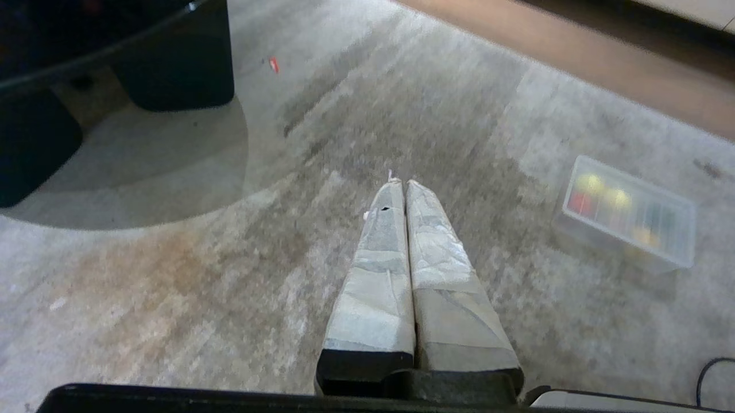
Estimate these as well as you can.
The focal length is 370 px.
> From the camera, how far is the spot at pixel (337, 27) (mm)? Just the number.
1180
> Camera-to-spot at pixel (31, 36) range (mm)? Just the number.
427
> What is the Euclidean distance between the spot at pixel (652, 143) and the spot at pixel (570, 269) (mm)? Just the number.
513
